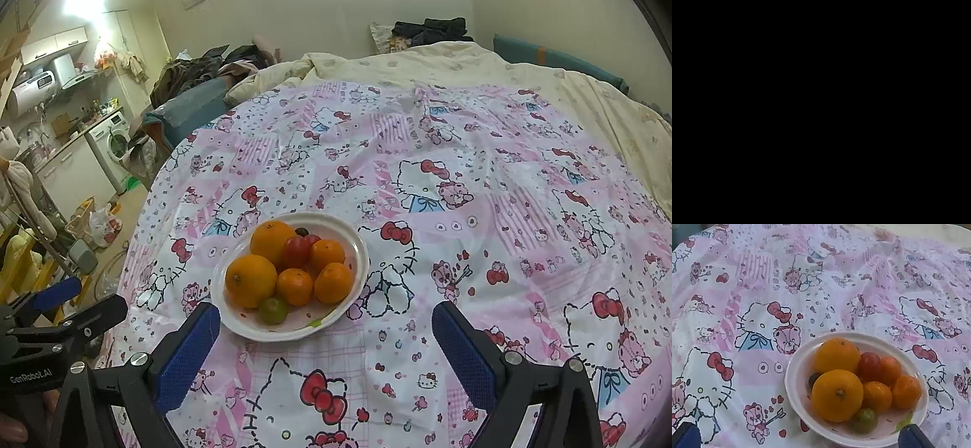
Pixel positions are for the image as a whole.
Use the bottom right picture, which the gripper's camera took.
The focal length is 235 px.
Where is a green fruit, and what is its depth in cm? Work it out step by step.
Location: (864, 421)
Edges: (856, 432), (873, 410)
Apparent size = sqrt((873 - 856)^2 + (432 - 410)^2) = 28 px
Real size ≈ 3.3 cm
Depth = focal length * real size / apparent size = 235 * 3.3 / 28 = 27.7 cm
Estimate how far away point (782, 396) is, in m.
0.295
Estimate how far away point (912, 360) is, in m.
0.330
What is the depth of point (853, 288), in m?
0.476
